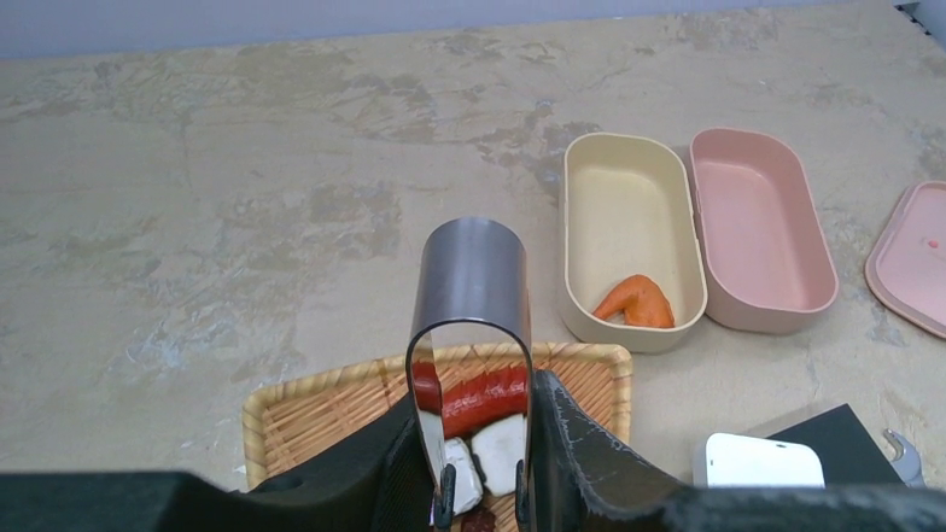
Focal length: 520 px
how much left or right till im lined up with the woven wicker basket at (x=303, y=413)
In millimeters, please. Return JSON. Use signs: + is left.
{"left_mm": 119}
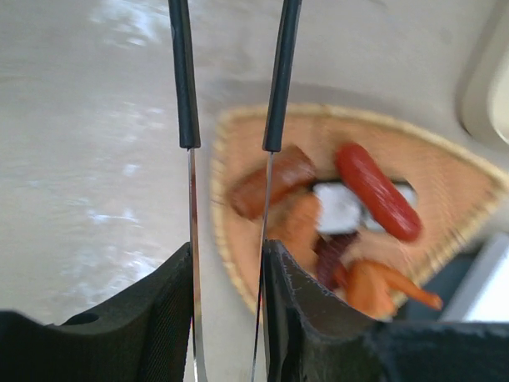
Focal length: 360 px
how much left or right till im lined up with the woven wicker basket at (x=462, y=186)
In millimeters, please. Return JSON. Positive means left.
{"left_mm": -176}
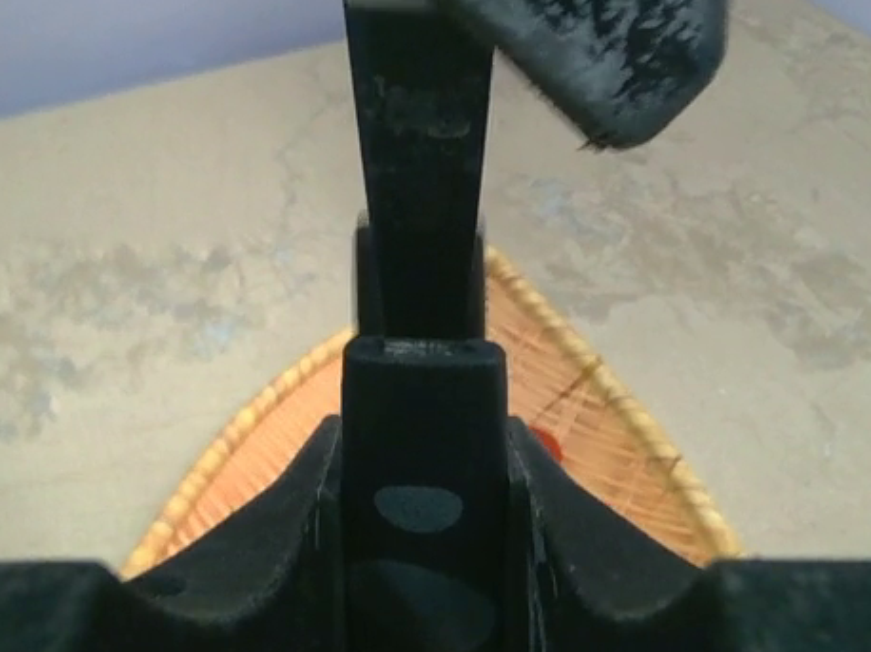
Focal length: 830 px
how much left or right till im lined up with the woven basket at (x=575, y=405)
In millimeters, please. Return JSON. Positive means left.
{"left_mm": -62}
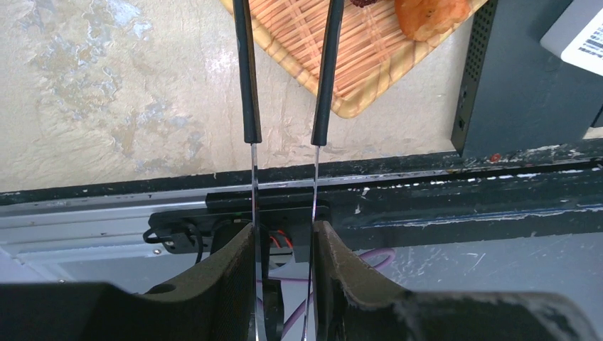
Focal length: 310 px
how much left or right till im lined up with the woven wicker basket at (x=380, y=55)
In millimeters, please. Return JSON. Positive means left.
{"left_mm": -56}
